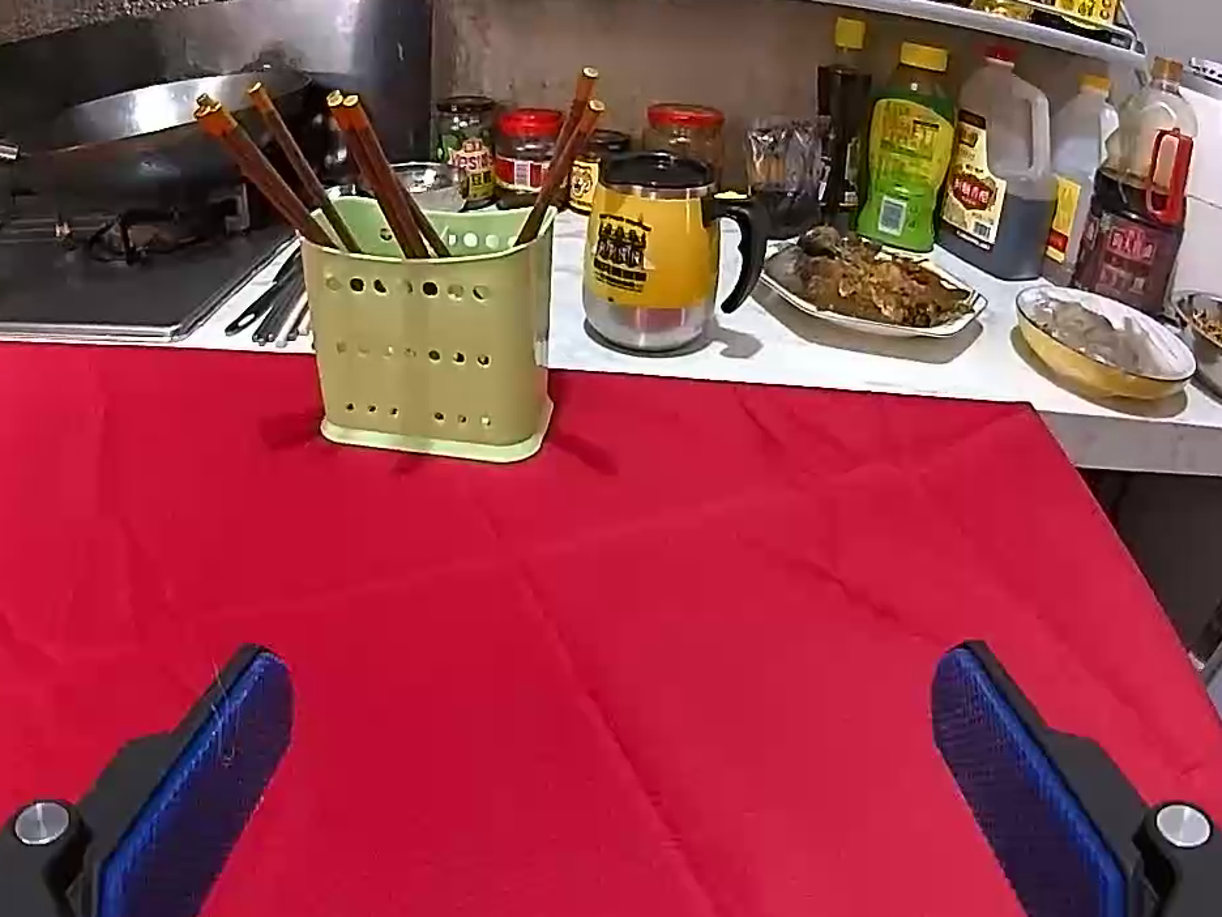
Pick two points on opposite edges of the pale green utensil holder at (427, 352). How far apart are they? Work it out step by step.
Real size: about 13.6 cm
Edges: (311, 319), (545, 339)
Size in the image = sqrt((545 - 311)^2 + (339 - 319)^2) = 235 px
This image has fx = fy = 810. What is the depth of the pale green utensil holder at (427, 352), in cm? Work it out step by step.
Distance = focal length * real size / size in the image = 810 * 13.6 / 235 = 46.9 cm
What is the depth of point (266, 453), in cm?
46.3
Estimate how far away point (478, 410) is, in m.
0.46
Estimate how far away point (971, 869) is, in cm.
25.8
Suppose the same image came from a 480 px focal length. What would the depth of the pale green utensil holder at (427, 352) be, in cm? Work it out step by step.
Distance = focal length * real size / size in the image = 480 * 13.6 / 235 = 27.8 cm
